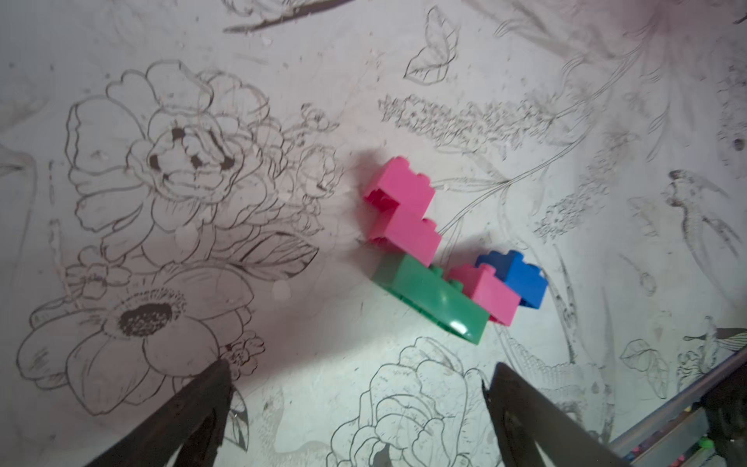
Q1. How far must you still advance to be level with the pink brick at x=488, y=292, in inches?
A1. 2.3 inches

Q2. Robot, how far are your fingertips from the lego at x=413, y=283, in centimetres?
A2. 5.8 centimetres

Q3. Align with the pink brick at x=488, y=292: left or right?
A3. right

